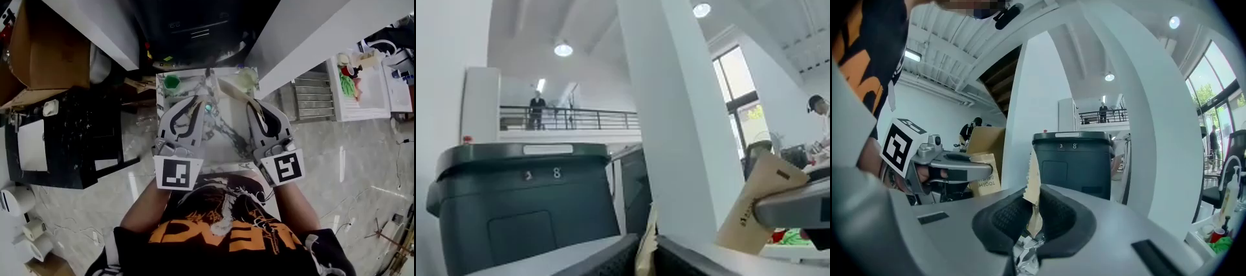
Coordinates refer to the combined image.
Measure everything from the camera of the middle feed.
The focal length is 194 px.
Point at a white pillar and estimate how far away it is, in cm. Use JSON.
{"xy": [669, 119], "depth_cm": 58.2}
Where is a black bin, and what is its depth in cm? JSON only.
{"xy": [519, 209], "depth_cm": 42.7}
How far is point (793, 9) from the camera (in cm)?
201.3
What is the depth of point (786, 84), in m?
4.021
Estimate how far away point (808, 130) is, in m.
3.770
